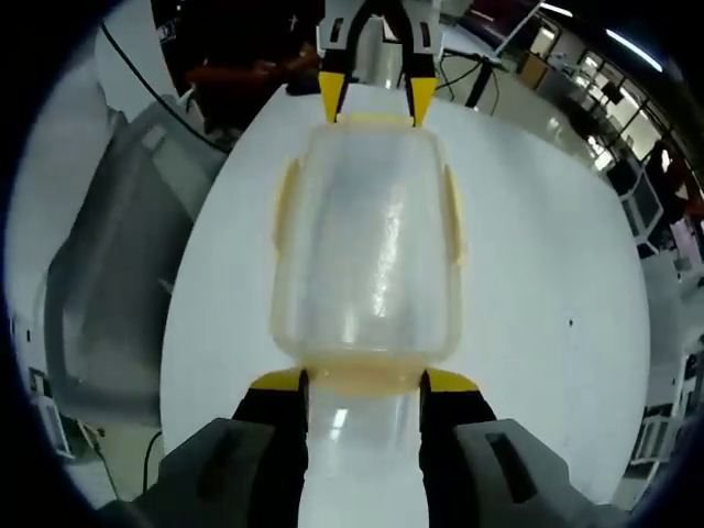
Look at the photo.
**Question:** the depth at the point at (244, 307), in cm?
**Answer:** about 23.4 cm

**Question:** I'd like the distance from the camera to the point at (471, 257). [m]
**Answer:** about 0.274 m

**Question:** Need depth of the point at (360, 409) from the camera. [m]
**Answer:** about 0.206 m

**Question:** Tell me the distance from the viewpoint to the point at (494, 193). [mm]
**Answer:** about 320 mm

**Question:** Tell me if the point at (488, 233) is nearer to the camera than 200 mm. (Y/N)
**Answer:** N

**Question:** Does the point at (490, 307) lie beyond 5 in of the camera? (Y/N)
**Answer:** Y

